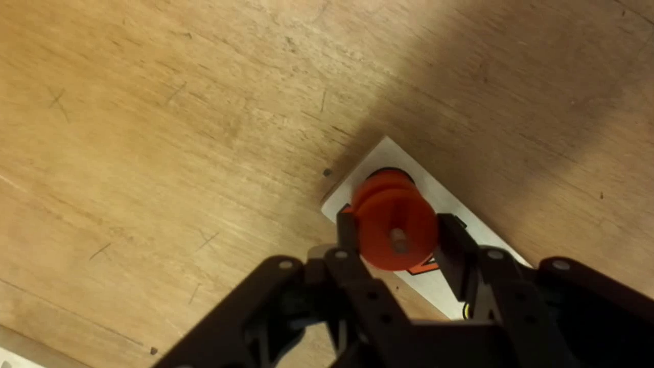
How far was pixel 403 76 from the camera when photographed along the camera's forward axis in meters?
0.188

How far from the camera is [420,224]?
159mm

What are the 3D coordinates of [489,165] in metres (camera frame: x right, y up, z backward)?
(0.085, 0.011, -0.199)

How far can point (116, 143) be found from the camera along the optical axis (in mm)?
207

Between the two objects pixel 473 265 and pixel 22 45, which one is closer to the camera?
pixel 473 265

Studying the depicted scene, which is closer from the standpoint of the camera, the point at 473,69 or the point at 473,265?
the point at 473,265

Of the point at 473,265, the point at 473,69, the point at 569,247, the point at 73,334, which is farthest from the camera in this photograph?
the point at 73,334

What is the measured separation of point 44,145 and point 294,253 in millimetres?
152

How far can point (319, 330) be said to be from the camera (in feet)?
0.779

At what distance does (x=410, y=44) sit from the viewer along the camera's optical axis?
0.602 feet

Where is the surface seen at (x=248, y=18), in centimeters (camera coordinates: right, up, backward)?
(-3.9, 8.3, -18.4)

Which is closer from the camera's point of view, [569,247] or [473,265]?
[473,265]

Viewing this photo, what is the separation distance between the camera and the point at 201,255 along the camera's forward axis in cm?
22.5

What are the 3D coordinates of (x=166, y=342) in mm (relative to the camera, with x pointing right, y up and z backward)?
(-106, -102, -245)

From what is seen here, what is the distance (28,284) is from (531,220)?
0.307m

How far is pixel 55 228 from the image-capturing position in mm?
225

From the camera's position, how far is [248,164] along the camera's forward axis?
0.207 m

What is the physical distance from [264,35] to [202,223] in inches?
4.34

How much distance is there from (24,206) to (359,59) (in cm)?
21.2

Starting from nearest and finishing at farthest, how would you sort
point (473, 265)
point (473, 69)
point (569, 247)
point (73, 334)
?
1. point (473, 265)
2. point (473, 69)
3. point (569, 247)
4. point (73, 334)

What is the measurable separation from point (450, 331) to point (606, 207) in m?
0.165

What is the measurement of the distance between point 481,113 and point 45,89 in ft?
0.754

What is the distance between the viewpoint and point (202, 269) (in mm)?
228
